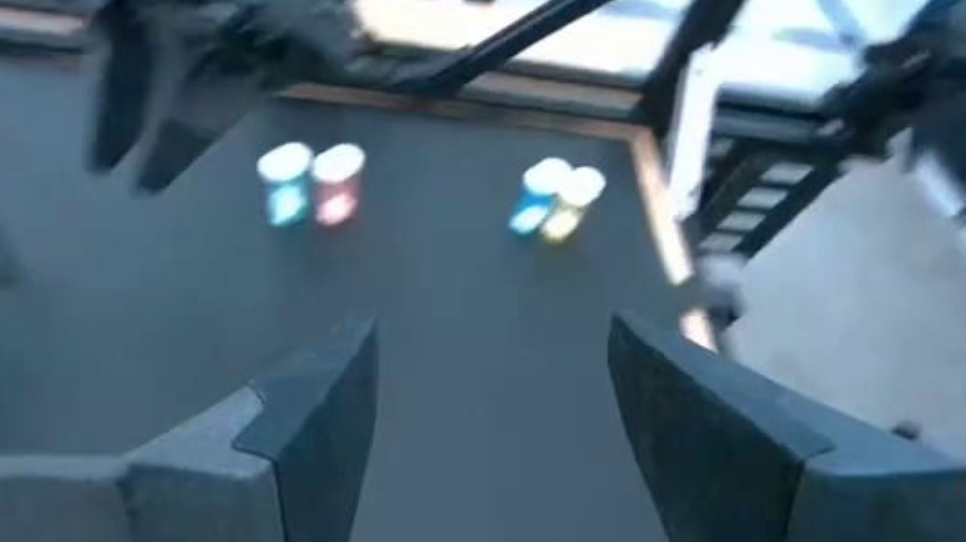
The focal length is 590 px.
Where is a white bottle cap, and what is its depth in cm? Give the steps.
Location: (341, 162)
Endpoints: (313, 163), (362, 163)
Size in pixels = 362 − 313 = 49 px
Actual size ≈ 3.5 cm
Distance = focal length × actual size ÷ size in pixels = 590 × 3.5 ÷ 49 = 42.1 cm
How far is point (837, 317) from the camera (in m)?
1.579
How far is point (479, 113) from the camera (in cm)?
57.4
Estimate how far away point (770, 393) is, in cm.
7.1
